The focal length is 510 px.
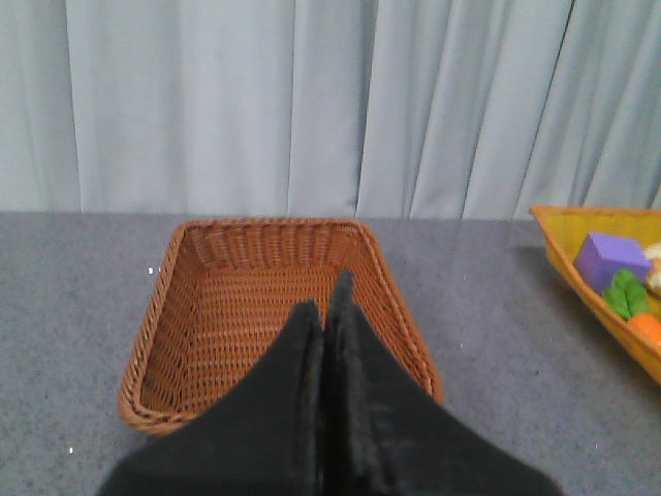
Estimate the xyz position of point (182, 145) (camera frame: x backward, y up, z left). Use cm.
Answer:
(-76.5, 12.0, 22.5)

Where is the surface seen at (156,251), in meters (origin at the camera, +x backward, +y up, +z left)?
(-0.696, -0.036, 0.240)

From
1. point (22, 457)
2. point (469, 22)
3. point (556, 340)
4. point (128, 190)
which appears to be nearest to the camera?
point (22, 457)

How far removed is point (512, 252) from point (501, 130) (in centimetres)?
19.8

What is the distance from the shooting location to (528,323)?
0.606m

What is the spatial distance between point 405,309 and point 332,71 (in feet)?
1.295

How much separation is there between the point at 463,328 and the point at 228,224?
311mm

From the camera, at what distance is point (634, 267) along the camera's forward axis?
0.613 metres

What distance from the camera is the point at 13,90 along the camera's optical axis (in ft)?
2.291

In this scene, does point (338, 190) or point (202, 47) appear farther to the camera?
point (338, 190)

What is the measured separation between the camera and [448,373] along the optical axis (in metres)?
0.516

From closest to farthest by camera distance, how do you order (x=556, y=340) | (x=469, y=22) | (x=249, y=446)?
(x=249, y=446) → (x=556, y=340) → (x=469, y=22)

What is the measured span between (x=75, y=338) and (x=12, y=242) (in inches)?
10.06

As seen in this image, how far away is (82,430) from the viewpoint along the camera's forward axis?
1.387ft

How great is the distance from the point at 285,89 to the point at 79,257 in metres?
0.364

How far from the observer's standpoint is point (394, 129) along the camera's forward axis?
0.786m

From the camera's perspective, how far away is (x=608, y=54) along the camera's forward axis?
0.791 metres

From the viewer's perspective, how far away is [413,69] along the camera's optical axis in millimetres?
753

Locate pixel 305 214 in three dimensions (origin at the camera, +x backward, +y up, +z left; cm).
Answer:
(-83.8, 1.8, 4.4)

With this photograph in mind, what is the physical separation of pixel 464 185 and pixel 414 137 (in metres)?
0.133

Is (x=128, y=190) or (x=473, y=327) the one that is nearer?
(x=473, y=327)

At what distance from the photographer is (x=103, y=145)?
2.446ft

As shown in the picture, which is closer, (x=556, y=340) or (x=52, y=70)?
(x=556, y=340)
